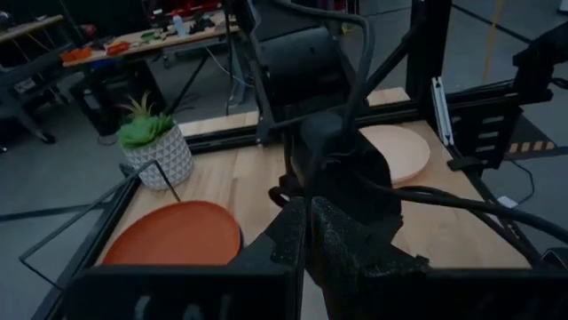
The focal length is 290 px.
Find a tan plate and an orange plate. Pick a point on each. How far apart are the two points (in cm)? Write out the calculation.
Tan plate: pixel (403, 147), depth ≈ 63.6 cm
Orange plate: pixel (188, 234), depth ≈ 45.6 cm
Gap in the image plane ≈ 44.0 cm
Depth gap = 63.6 − 45.6 = 18.0 cm
Straight-line distance = √(gap in the image plane² + depth gap²) = √(44.0² + 18.0²) = 47.5 cm
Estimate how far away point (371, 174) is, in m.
0.193
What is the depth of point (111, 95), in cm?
268.7
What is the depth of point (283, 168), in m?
0.661
